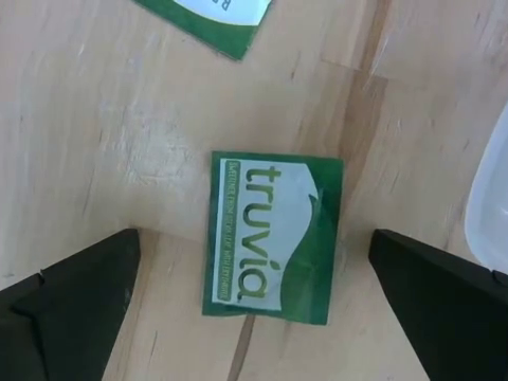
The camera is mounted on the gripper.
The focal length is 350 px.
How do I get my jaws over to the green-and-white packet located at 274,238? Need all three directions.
Right 0.3 cm, up 0.4 cm, back 0.0 cm.

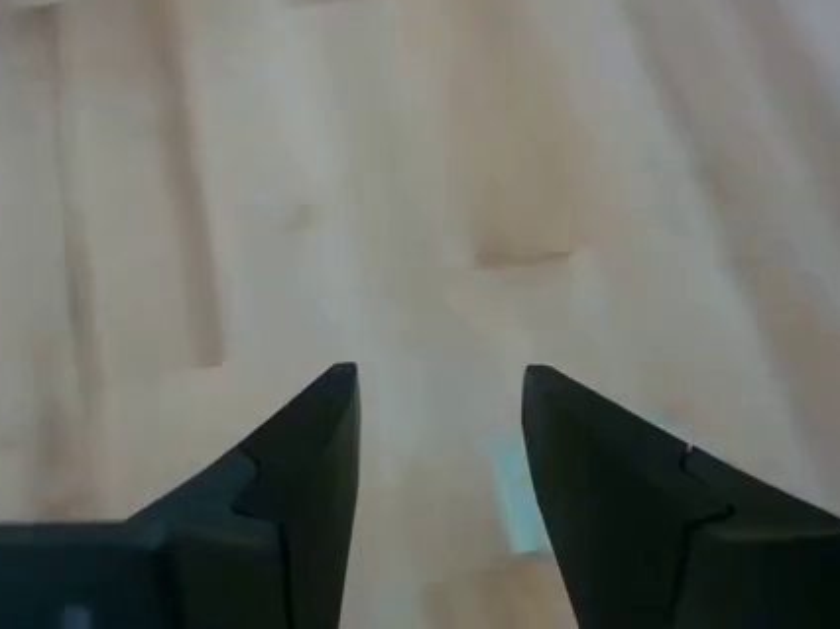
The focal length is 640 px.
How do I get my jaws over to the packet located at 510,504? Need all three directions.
Right 2.9 cm, down 7.9 cm, forward 6.8 cm.

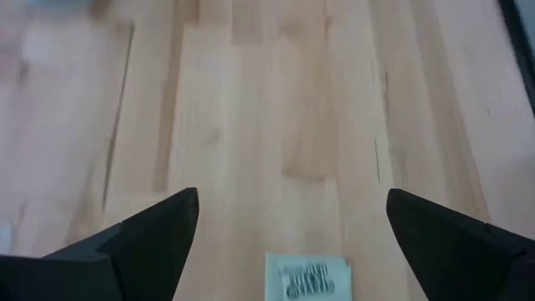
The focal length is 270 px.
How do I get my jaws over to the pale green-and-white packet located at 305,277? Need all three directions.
Right 1.5 cm, down 9.5 cm, forward 5.5 cm.

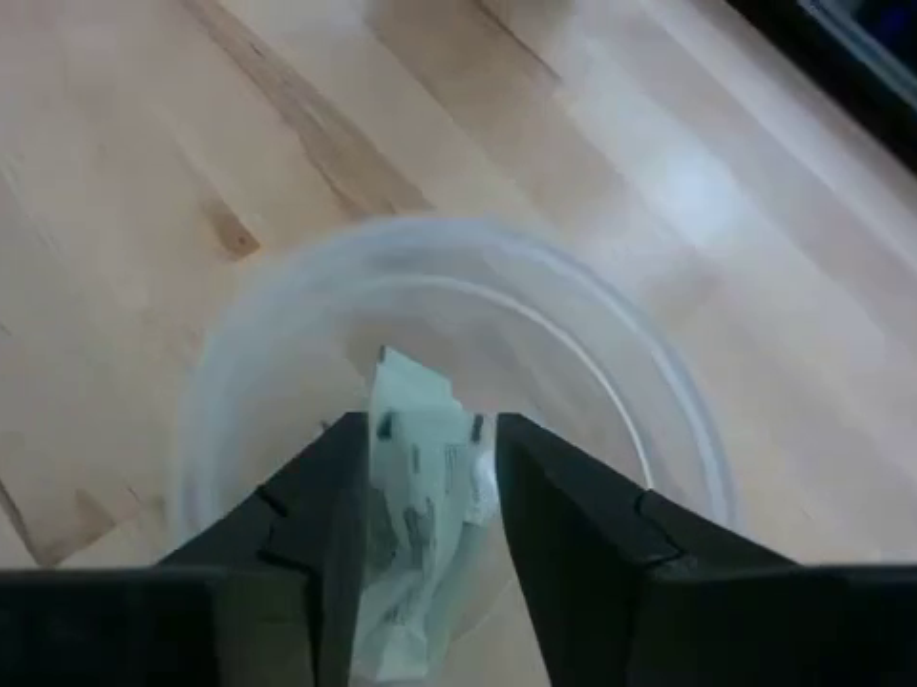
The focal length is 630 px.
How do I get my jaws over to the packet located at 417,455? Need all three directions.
Left 0.4 cm, down 0.6 cm, forward 0.9 cm.

